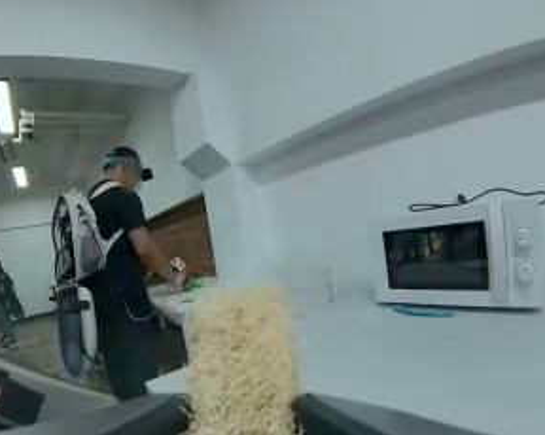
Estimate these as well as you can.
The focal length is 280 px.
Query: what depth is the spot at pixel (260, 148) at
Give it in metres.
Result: It's roughly 1.608 m from the lens.
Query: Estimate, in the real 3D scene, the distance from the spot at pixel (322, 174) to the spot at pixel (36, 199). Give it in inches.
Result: Around 230.5 in.
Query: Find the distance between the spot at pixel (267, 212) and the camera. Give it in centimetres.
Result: I'd say 181.6 cm.
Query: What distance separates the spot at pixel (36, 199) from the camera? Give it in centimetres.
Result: Roughly 464.1 cm from the viewpoint.
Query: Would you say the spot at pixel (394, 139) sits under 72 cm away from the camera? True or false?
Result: False.
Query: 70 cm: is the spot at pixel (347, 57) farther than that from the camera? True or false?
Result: True.
